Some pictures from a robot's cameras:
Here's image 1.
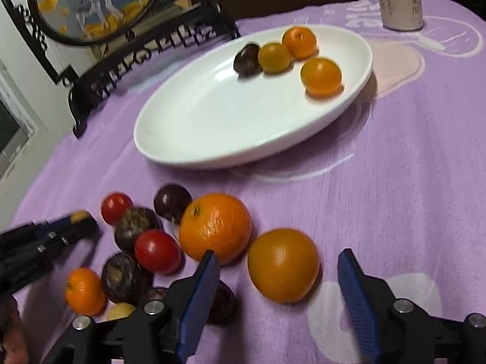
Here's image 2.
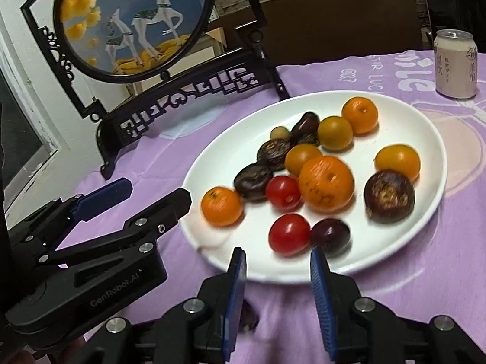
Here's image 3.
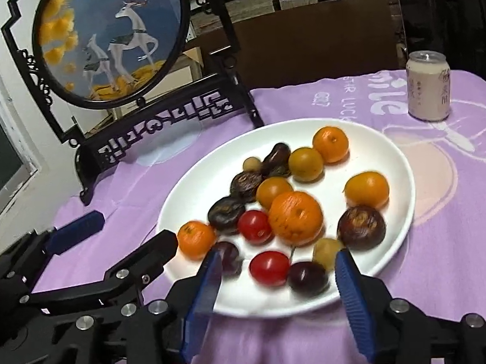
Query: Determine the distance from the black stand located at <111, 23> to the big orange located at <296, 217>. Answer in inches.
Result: A straight line from the black stand located at <111, 23> to the big orange located at <296, 217> would be 17.0 inches long.
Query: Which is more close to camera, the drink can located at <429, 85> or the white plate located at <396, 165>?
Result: Of the drink can located at <429, 85> and the white plate located at <396, 165>, nearest the camera position is the white plate.
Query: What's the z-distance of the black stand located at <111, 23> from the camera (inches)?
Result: The estimated depth of the black stand located at <111, 23> from the camera is 12.4 inches.
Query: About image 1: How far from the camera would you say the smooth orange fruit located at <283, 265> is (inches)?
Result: Measured from the camera, the smooth orange fruit located at <283, 265> is 4.6 inches away.
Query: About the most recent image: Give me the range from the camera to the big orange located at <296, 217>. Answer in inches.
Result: The distance from the camera to the big orange located at <296, 217> is 8.2 inches.
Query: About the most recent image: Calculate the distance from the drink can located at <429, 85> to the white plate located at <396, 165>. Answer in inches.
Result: The direct distance between the drink can located at <429, 85> and the white plate located at <396, 165> works out to 5.9 inches.
